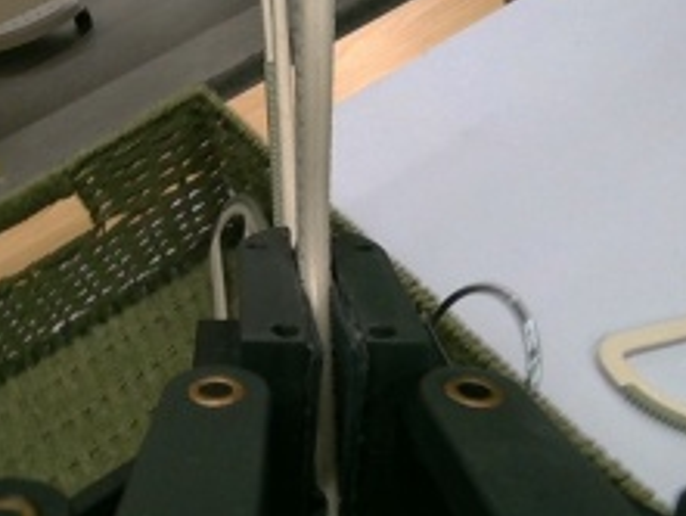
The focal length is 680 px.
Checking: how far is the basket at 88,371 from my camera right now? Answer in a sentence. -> The z-distance from the camera to the basket at 88,371 is 388 mm.
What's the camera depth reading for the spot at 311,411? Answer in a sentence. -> Looking through the camera, the spot at 311,411 is about 84 mm away.
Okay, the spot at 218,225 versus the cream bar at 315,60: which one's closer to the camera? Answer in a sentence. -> Out of the spot at 218,225 and the cream bar at 315,60, closest to the camera is the cream bar at 315,60.
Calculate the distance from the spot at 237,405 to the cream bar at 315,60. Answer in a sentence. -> The 3D distance between the spot at 237,405 and the cream bar at 315,60 comes to 41 mm.
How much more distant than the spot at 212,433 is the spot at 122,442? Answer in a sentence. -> Depth-wise, the spot at 122,442 exceeds the spot at 212,433 by 294 mm.
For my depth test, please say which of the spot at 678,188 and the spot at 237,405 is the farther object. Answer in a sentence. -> Looking at the spot at 678,188 and the spot at 237,405, the one further back is the spot at 678,188.
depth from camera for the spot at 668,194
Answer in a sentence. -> The photo places the spot at 668,194 at a depth of 454 mm.
